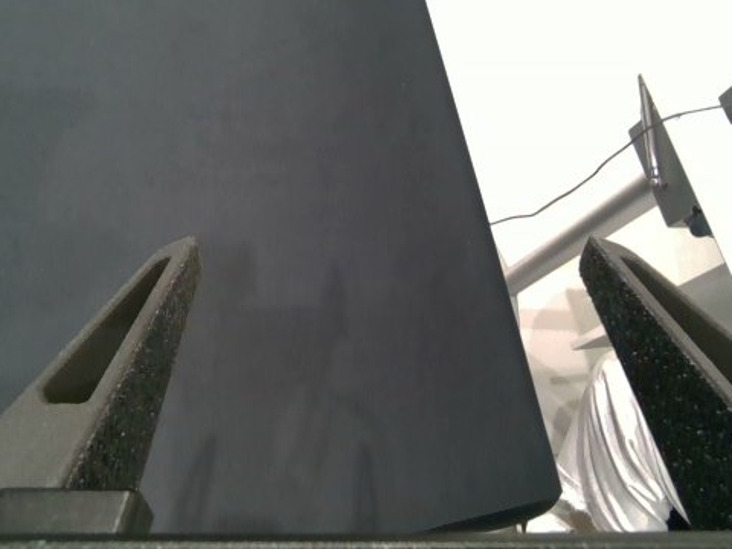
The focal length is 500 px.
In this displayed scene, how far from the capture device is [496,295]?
445 mm

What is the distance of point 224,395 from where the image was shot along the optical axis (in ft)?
1.11

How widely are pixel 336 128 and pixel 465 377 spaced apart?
0.820 ft

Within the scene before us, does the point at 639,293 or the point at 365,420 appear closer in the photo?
the point at 639,293

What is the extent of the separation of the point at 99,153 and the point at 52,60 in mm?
98

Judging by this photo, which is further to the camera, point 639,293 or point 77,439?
point 639,293

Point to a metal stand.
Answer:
(583,229)

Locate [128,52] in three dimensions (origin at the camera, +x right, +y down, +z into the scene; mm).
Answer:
(-206, -192, 418)

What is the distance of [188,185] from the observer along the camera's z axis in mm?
387

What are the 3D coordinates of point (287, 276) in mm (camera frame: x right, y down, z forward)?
(-62, 2, 387)

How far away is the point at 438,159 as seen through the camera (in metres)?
0.49

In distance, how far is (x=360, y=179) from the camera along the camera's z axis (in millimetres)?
446

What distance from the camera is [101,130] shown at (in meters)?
0.38

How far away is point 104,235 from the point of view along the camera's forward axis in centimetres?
34.9

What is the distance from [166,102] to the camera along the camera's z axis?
1.344 ft

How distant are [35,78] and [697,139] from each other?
75.8 centimetres

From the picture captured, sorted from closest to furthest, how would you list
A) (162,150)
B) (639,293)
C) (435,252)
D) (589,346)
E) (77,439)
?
1. (77,439)
2. (639,293)
3. (162,150)
4. (435,252)
5. (589,346)
